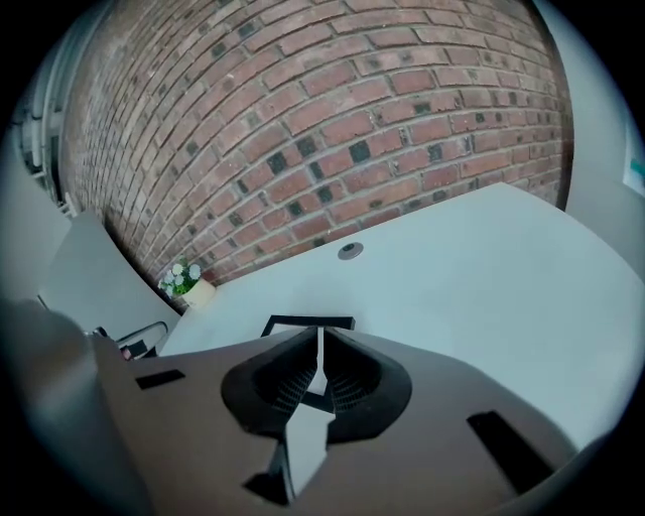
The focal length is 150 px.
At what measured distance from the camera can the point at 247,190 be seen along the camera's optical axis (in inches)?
13.68

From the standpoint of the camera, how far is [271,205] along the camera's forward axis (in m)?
0.369

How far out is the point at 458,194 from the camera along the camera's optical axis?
30.7 cm

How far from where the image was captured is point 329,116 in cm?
24.7

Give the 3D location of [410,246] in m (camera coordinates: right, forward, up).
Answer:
(0.158, 0.250, 0.017)

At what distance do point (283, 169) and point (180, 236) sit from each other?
46.0cm

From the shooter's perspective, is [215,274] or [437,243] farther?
[215,274]

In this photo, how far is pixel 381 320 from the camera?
17.8 cm

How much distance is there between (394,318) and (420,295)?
0.047m

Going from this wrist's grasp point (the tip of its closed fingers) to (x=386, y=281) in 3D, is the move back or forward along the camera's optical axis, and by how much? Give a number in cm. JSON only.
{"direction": "forward", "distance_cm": 11.4}

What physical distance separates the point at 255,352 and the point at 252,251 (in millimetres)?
434

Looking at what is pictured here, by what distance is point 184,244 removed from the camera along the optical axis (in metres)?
0.455

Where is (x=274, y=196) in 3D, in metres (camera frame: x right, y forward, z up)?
(-0.118, 0.354, 0.148)

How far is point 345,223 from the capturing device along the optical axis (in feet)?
1.266

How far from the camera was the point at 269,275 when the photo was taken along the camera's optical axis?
1.346 feet

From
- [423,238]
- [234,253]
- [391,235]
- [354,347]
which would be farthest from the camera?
[234,253]

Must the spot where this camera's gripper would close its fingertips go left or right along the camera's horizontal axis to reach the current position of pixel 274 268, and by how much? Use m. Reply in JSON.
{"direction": "left", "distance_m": 0.130}

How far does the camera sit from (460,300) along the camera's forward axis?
142 mm

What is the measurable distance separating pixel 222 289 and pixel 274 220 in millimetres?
338

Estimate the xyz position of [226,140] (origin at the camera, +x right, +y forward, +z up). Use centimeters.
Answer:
(-22.6, 27.2, 27.1)

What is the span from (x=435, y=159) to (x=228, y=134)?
0.487m

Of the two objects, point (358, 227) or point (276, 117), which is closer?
point (276, 117)

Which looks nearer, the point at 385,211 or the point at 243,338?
the point at 243,338

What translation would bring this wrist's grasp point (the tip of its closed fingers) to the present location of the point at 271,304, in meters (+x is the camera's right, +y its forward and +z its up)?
(-0.101, 0.201, -0.052)

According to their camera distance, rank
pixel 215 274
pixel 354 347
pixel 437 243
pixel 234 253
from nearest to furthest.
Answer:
pixel 354 347, pixel 437 243, pixel 234 253, pixel 215 274

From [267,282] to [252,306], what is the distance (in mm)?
75

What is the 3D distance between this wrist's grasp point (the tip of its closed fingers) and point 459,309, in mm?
168
